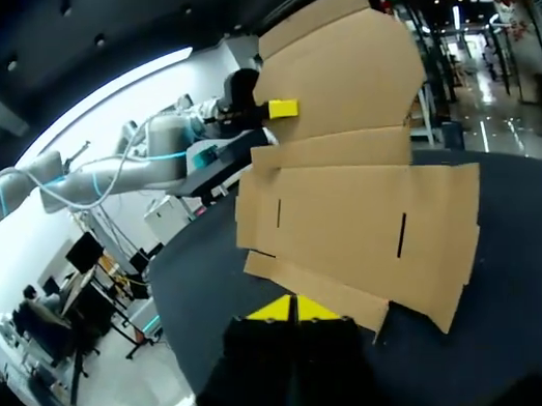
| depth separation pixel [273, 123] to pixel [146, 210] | 2.329 meters. |
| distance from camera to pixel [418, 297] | 0.155 meters. |
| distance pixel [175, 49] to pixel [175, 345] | 3.494 meters. |
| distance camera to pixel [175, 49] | 2.370 meters. |
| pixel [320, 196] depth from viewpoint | 0.267 meters. |
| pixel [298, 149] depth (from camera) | 0.295 meters. |
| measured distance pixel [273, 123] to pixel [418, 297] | 0.301 meters. |
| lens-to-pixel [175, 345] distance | 0.288 meters. |
